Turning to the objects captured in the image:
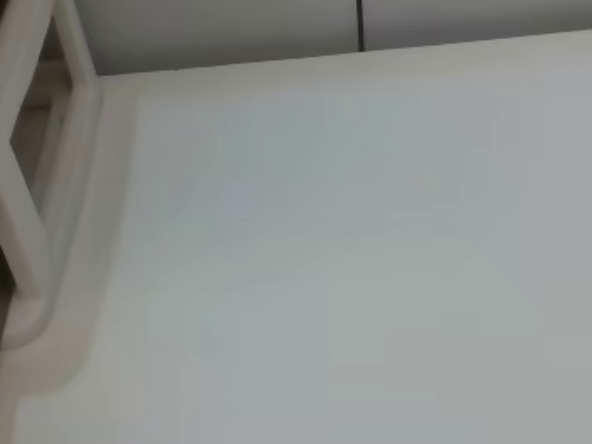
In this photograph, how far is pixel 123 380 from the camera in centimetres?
49.0

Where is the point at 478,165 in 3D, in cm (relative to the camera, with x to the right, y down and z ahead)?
(10.5, -3.2, 59.0)

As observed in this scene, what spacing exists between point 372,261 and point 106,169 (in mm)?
179

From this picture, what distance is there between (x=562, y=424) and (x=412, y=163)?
0.20 m

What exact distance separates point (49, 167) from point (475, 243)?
0.25 m

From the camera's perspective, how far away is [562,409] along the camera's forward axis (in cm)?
45.6

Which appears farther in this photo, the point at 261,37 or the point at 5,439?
the point at 261,37

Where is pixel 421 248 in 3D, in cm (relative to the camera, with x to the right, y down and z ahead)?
(6.7, 1.4, 54.1)

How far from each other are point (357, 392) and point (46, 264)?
0.17 metres

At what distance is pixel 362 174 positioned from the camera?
591 millimetres

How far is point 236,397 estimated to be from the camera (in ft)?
1.56

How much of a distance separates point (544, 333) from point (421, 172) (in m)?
0.14

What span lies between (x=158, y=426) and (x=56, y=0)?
0.935ft

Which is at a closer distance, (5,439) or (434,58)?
(5,439)

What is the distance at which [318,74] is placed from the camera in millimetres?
674

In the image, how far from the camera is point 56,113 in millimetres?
639

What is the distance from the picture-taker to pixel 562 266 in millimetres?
523

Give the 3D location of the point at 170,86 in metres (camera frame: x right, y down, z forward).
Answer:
(-0.081, -0.088, 0.679)

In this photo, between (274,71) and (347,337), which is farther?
(274,71)

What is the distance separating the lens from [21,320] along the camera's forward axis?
0.51 metres

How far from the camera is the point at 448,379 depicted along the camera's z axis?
1.557 ft
